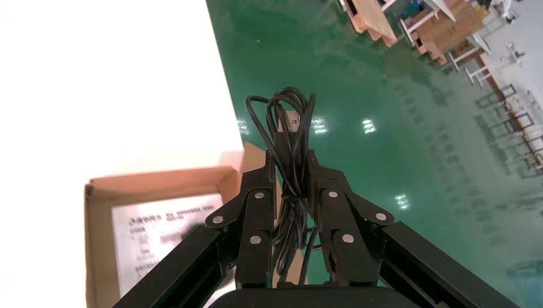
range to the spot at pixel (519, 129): 370.7 cm
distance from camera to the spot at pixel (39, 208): 29.1 cm
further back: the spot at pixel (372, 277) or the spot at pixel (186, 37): The spot at pixel (186, 37)
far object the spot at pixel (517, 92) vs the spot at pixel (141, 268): The spot at pixel (517, 92)
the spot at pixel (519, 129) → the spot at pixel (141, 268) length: 485.9 cm
